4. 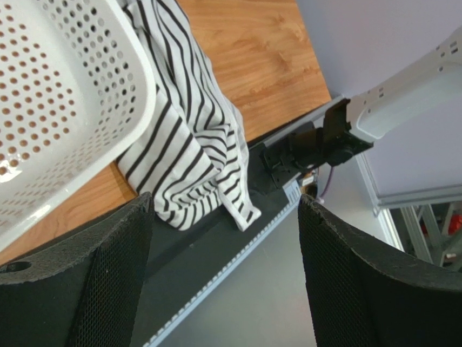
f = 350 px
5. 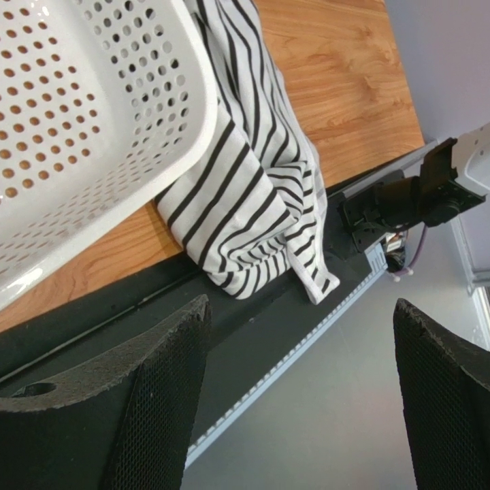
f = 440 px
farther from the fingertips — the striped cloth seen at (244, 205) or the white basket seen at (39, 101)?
the white basket

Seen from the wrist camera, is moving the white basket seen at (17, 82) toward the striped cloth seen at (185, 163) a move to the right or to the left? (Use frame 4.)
right

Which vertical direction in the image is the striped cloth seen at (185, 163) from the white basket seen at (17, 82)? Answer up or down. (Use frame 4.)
down

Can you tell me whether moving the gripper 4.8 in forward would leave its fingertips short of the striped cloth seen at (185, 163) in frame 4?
yes

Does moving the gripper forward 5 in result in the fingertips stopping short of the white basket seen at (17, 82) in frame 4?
yes

